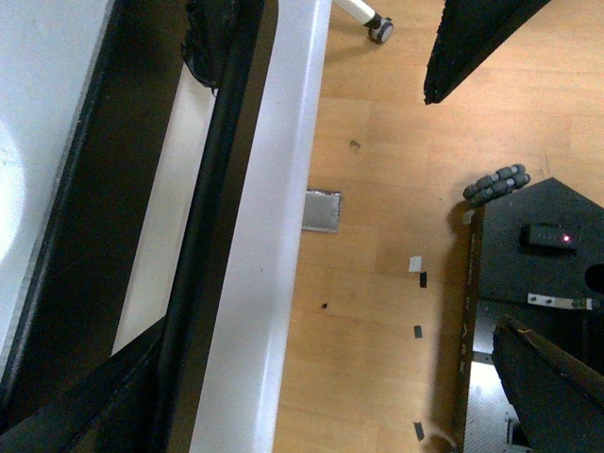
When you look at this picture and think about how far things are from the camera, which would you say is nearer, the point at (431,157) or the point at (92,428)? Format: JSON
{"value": "point at (92,428)"}
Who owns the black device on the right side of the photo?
The photo does not show who owns the black device.
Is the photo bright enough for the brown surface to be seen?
Yes, the lighting is sufficient for the brown surface to be seen clearly.
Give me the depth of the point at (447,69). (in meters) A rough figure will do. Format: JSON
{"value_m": 0.10}
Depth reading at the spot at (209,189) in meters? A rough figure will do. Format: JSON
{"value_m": 0.08}
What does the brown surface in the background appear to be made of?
Wood or a wood-like laminate.
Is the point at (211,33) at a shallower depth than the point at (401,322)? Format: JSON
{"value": true}
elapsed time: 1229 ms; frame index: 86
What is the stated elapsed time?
1229 ms
